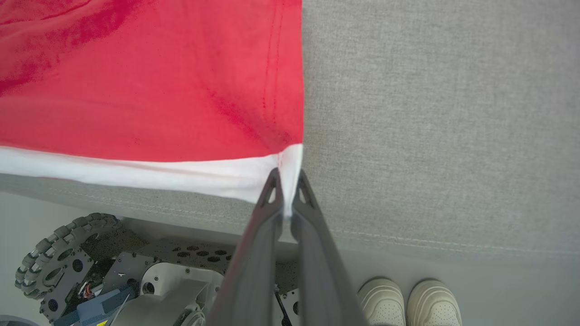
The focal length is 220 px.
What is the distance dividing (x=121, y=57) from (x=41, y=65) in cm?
7.0

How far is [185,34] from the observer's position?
6.25 inches

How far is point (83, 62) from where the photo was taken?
16.6 centimetres

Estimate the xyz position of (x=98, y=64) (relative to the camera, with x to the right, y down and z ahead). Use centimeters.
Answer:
(-14.5, -7.4, 16.6)

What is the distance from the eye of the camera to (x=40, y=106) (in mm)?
165

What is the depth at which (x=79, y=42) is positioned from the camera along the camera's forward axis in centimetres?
16.7

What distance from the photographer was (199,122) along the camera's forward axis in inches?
6.13

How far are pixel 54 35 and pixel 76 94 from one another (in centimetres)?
5.4

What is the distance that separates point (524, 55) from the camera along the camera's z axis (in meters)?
0.126

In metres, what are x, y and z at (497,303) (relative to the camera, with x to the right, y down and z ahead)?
(0.453, 0.310, 0.447)

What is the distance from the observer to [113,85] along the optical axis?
16.3 cm

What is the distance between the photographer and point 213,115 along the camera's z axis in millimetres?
156

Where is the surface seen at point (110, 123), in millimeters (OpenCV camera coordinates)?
(-126, -26, 156)

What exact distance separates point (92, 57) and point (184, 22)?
8.0 centimetres

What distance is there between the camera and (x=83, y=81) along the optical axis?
0.163 meters

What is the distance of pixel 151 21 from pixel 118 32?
1.15 inches

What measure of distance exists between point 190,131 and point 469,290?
2.022 feet

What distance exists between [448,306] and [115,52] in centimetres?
64.3
